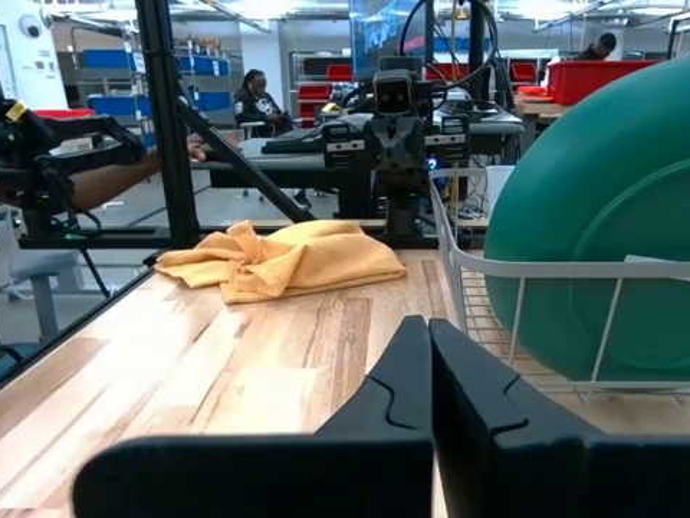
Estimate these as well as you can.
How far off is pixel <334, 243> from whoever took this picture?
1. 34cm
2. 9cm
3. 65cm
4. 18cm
3
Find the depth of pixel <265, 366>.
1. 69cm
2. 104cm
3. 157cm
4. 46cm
4
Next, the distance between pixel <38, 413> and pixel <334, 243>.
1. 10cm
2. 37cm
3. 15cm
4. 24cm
2
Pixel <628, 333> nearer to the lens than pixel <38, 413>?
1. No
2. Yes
2
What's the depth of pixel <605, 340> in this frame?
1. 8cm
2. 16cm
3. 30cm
3
